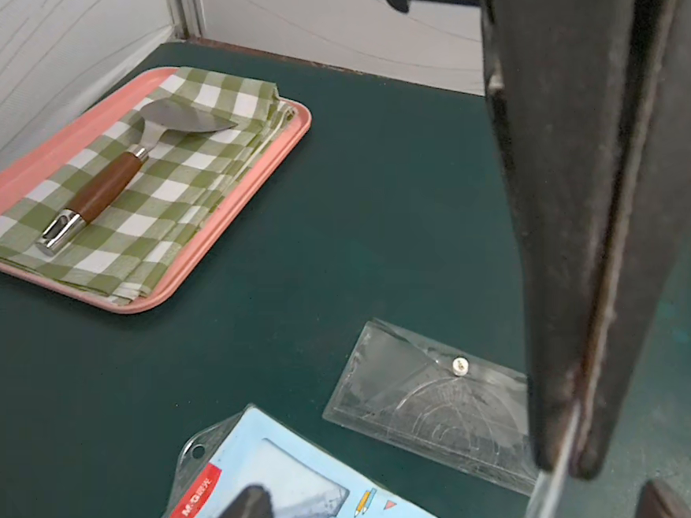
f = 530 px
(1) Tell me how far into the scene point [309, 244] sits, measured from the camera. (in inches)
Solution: 20.5 inches.
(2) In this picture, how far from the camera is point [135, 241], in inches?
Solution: 20.4 inches.
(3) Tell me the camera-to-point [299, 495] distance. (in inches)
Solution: 14.7 inches.
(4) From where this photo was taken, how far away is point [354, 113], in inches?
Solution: 25.8 inches.
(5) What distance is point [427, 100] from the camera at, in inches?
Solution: 26.4 inches.
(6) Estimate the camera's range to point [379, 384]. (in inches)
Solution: 16.7 inches.
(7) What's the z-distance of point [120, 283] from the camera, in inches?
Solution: 19.1 inches.
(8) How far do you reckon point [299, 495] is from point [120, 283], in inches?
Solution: 8.9 inches.
